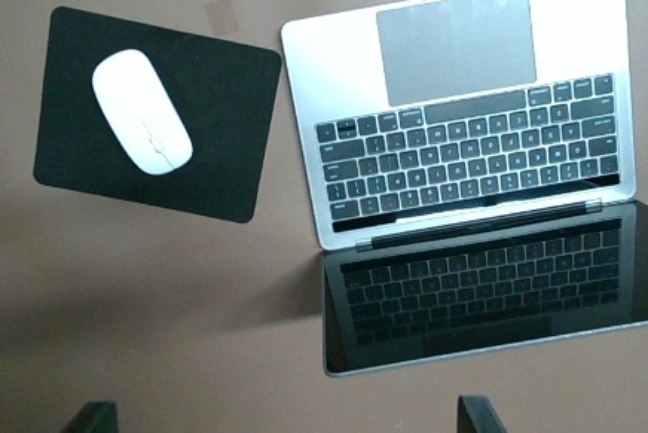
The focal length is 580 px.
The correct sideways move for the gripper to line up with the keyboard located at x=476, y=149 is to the right.
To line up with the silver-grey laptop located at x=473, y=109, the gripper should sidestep right.
